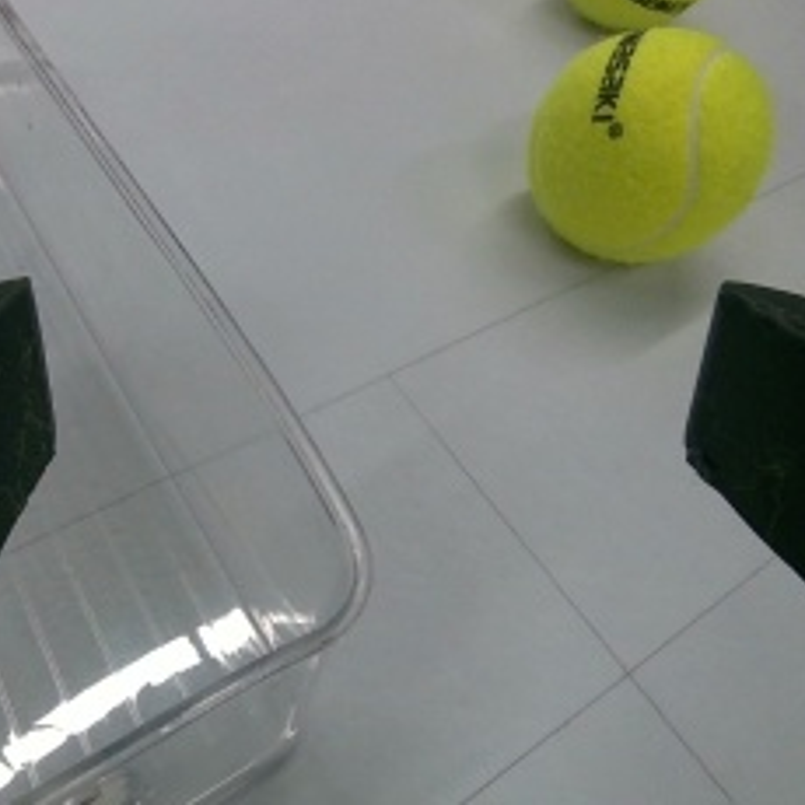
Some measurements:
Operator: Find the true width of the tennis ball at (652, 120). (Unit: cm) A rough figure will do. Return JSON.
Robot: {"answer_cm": 6}
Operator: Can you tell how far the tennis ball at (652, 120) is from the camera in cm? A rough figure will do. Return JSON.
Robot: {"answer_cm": 19}
